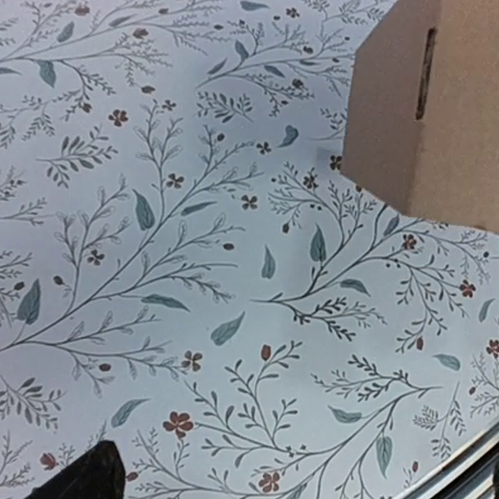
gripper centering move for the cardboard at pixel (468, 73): right by 4.9 cm, up by 8.6 cm
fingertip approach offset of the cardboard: 7.1 cm
